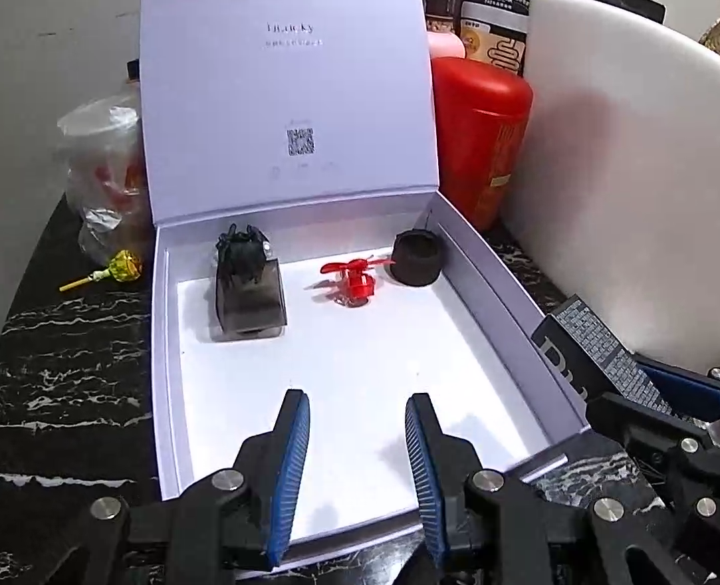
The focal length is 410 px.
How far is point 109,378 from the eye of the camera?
23.5cm

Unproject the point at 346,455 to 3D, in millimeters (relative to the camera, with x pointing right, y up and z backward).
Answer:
(-8, -92, -218)

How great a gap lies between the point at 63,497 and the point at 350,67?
1.146 feet

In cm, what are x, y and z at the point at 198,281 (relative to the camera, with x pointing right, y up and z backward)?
(-12.5, 0.9, -30.0)

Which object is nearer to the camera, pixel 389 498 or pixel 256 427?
pixel 389 498

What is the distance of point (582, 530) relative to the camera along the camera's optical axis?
0.208ft

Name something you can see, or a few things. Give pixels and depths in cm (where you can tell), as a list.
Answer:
- black ring-shaped cup [417,260]
- red propeller toy [352,280]: 29.3 cm
- dark perfume bottle [248,293]: 25.3 cm
- black marbled worktop [56,379]: 22.6 cm
- open white box [514,306]: 25.8 cm

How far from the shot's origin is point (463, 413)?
243 millimetres

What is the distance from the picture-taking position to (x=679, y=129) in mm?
200

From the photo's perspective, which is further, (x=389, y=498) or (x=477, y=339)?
(x=477, y=339)

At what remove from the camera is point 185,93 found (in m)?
0.242

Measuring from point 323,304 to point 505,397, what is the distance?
0.144 meters

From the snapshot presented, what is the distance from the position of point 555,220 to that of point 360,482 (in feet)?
0.885

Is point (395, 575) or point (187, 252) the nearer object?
point (395, 575)

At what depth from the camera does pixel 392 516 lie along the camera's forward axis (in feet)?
0.474

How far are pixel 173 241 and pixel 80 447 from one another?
15.7 centimetres

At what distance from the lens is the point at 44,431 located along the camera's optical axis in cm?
19.6

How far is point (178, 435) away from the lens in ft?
0.626
